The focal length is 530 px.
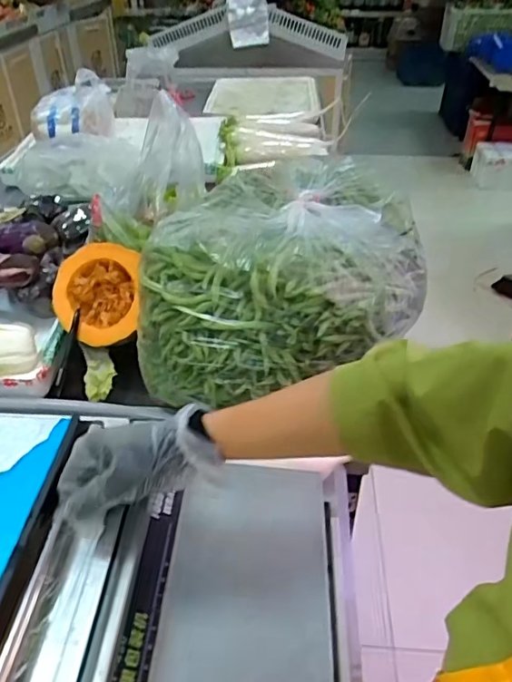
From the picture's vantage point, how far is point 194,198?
1002mm

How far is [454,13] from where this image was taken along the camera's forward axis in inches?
88.05

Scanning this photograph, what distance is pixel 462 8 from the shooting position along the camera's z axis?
226.9cm

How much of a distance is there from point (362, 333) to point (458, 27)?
2.24 metres

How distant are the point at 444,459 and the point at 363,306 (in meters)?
0.29

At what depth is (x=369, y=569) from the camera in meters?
0.86

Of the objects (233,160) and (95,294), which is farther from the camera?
(233,160)

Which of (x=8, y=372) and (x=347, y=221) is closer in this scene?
(x=347, y=221)

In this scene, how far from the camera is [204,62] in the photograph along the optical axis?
2558 mm

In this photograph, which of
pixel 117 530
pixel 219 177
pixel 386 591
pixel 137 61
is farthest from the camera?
pixel 137 61

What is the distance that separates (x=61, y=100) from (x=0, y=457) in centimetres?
127.5

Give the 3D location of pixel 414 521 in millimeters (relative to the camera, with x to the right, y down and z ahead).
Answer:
(256, 293, 858)

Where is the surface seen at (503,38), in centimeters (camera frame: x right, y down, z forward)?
(108.7, -133.1, 233.0)

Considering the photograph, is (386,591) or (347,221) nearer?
(347,221)

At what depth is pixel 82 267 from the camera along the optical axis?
86.8 cm

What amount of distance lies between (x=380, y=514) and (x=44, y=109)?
1.38 m

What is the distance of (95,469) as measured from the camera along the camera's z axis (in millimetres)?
423

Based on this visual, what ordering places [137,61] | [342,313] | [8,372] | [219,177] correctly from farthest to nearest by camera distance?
[137,61], [219,177], [8,372], [342,313]

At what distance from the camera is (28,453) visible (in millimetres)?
526

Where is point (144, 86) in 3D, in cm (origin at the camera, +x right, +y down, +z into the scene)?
(-39.7, -90.9, 189.2)

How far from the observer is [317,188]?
30.93 inches

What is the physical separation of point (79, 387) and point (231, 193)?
15.35 inches

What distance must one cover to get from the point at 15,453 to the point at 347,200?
566 mm
